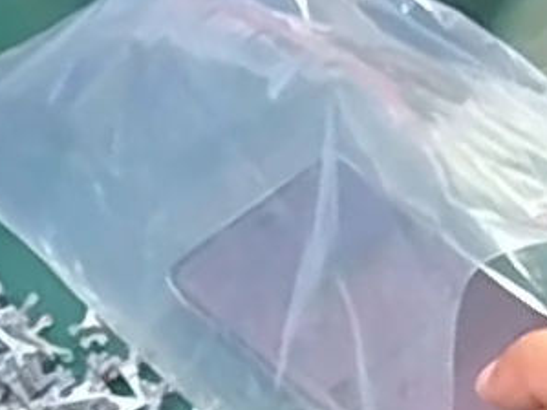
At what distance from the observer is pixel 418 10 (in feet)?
1.368

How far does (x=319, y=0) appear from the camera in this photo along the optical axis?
427mm

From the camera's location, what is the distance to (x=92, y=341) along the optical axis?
38.3cm

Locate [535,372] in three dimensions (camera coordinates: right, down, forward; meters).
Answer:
(0.057, 0.037, 0.263)

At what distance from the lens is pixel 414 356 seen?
0.349 meters

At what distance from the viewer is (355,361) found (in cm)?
35.2

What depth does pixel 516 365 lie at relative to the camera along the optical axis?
10.52 inches

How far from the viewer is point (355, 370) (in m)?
0.350

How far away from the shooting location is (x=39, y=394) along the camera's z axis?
0.362 m

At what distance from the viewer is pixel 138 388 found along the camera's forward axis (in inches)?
14.40

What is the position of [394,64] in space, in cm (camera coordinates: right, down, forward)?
(4.0, -4.7, 41.0)
